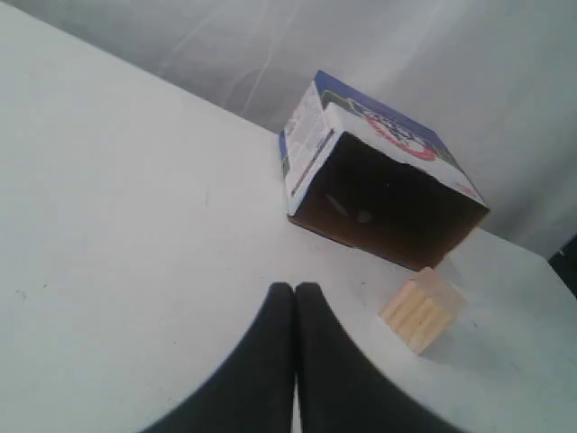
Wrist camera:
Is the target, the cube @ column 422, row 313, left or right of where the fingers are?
right

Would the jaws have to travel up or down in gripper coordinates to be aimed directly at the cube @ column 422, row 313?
down

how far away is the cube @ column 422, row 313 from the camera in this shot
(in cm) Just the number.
47.1

